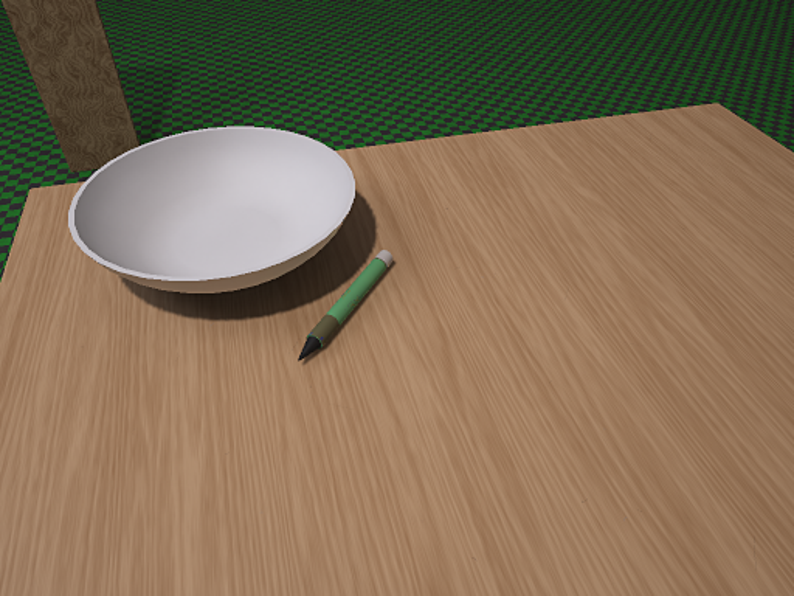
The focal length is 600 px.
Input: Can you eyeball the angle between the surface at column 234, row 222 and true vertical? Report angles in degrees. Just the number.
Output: 90
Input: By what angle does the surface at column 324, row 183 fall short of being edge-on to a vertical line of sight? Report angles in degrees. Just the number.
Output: 41
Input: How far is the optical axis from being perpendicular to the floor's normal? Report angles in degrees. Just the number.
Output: 43
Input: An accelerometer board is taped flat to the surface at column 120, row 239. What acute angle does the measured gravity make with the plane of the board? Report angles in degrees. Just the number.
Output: 51
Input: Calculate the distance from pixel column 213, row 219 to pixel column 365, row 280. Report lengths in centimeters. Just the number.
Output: 12.1
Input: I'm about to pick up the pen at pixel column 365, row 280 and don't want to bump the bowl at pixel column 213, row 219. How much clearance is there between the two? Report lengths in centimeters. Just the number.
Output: 2.6
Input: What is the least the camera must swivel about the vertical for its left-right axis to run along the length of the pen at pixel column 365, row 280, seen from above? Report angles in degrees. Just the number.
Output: 63
